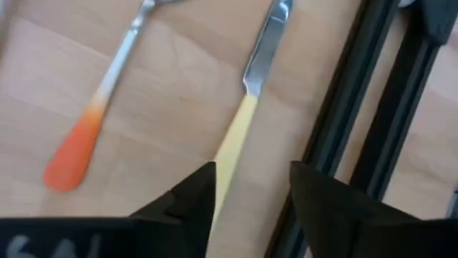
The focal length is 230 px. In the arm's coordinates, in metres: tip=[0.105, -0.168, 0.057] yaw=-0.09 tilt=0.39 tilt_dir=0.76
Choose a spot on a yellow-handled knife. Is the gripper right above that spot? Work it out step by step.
Yellow-handled knife: pixel (236, 136)
Where the gripper would land: (222, 149)
Gap right in the picture ≈ 0.011 m
Gap up in the picture ≈ 0.010 m
Picture right, in the arm's axes = (cos(yaw), sin(yaw)) = (cos(-0.09), sin(-0.09)) = (0.996, -0.090)
Picture up, in the arm's axes = (-sin(yaw), cos(yaw)) = (0.090, 0.996)
Move = gap right · picture right + gap up · picture up = 0.011 · (0.996, -0.090) + 0.010 · (0.090, 0.996) = (0.012, 0.009) m
New position = tip + move = (0.105, -0.168) + (0.012, 0.009) = (0.117, -0.159) m
Length of the move = √(0.012² + 0.009²) = 0.015 m
Lined up (within 0.02 m)? 0.015 < 0.02, so yes
